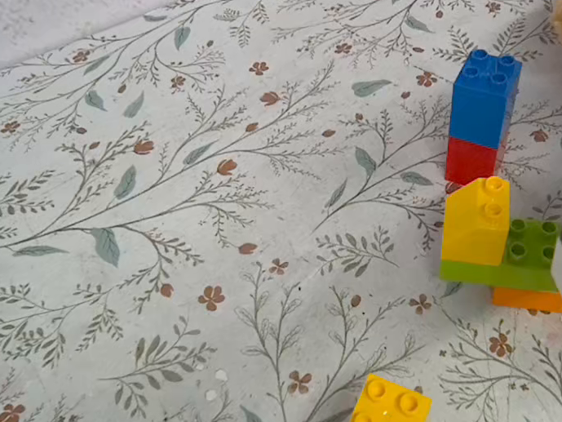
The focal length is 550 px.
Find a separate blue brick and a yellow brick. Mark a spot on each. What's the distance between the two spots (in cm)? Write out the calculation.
Separate blue brick: pixel (491, 73), depth ≈ 31.5 cm
Yellow brick: pixel (388, 420), depth ≈ 24.7 cm
Offset across the image ≈ 17.8 cm
Depth offset = 31.5 − 24.7 = 6.8 cm
Straight-line distance = √(offset across the image² + depth offset²) = √(17.8² + 6.8²) = 19.1 cm
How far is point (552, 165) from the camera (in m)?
0.371
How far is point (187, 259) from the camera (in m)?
0.358
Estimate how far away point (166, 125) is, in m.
0.433
